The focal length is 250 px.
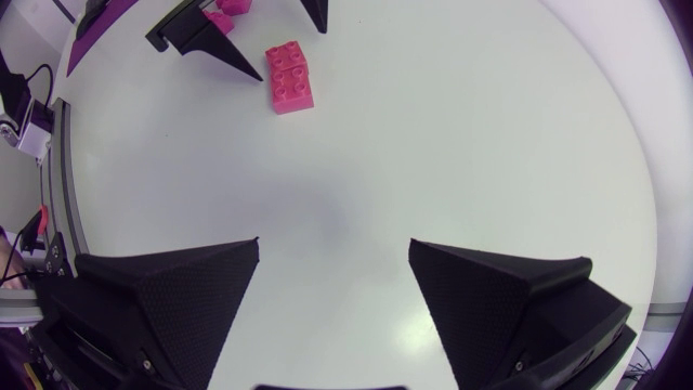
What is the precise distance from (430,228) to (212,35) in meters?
0.217

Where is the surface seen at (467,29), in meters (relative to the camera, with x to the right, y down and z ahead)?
(0.160, -0.188, 0.231)

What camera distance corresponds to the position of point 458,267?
73 millimetres

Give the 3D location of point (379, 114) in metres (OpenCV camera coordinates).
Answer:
(0.035, -0.057, 0.200)

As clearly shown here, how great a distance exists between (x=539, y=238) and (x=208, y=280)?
10.21 inches

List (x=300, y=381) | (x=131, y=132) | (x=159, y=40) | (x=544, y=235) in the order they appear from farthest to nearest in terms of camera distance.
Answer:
(x=131, y=132), (x=544, y=235), (x=300, y=381), (x=159, y=40)

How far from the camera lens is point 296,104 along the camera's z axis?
192 mm

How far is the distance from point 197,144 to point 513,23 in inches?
17.68

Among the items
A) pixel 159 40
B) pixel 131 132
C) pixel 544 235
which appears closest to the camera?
pixel 159 40

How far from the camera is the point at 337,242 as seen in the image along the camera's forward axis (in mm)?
177

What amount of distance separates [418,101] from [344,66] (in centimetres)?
7.5

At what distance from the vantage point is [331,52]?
21.7 centimetres

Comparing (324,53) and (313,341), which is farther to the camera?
(324,53)

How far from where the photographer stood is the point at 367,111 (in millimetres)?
201

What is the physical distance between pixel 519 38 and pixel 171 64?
0.463 metres

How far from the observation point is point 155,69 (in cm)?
22.2

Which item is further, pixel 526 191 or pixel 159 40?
pixel 526 191

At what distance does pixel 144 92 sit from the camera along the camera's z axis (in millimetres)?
214

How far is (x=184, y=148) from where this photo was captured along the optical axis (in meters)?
0.195

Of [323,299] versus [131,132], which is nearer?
[323,299]

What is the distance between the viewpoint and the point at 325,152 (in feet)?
0.631

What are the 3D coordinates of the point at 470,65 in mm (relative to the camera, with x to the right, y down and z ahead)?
(143, -126, 216)

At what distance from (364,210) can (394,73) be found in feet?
0.429
